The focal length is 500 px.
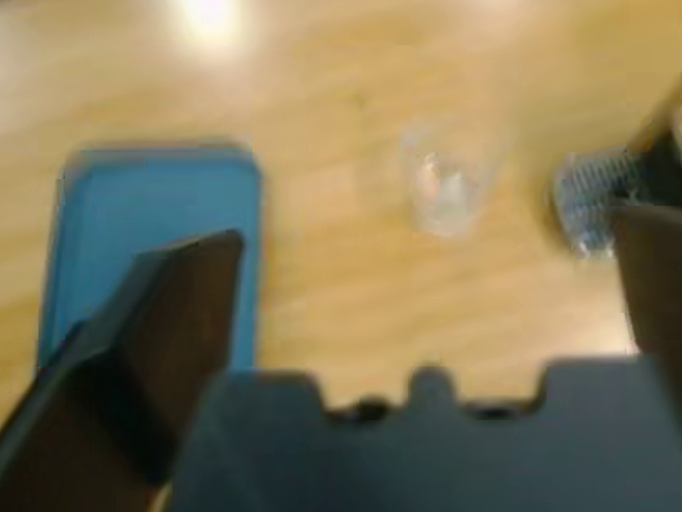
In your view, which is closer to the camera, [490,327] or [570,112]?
[490,327]

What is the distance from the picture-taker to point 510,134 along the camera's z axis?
41.1 cm

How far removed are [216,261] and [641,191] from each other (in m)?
0.353

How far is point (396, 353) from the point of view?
0.385m

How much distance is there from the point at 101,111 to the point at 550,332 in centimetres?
43.3

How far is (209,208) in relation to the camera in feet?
1.451

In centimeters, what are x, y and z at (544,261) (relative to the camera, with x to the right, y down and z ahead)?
(16.3, 0.5, 38.0)

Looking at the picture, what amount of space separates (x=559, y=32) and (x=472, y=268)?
0.233 metres

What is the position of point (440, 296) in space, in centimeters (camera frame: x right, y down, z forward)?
(7.9, 3.3, 39.0)

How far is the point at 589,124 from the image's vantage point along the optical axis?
400 mm

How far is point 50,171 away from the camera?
47.7 cm

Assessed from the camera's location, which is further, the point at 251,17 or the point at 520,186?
the point at 251,17

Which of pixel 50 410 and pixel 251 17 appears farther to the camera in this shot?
pixel 251 17

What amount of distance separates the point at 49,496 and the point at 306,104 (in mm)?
416

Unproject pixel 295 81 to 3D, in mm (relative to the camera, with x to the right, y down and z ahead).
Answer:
(-40, -156, 460)

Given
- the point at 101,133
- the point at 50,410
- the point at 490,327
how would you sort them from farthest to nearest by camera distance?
the point at 101,133
the point at 490,327
the point at 50,410

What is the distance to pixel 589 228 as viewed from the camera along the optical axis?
35.6cm

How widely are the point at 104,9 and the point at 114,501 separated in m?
0.537

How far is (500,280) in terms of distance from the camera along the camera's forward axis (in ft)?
1.259

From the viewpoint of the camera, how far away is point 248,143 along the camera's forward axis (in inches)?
17.83

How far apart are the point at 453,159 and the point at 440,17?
14.1cm

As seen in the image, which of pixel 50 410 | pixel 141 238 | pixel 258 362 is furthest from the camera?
pixel 141 238

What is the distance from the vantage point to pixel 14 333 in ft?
1.462
